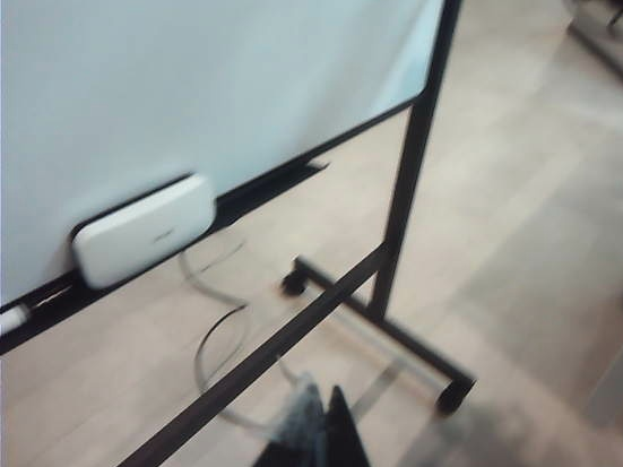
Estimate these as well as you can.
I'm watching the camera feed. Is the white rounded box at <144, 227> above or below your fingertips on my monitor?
Above.
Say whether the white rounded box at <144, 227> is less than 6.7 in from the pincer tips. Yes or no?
No.
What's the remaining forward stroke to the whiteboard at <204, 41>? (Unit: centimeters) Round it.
39
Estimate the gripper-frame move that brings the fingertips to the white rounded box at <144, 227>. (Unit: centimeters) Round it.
19 left, 16 down and 32 forward
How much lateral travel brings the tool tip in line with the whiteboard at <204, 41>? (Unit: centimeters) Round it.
14 left
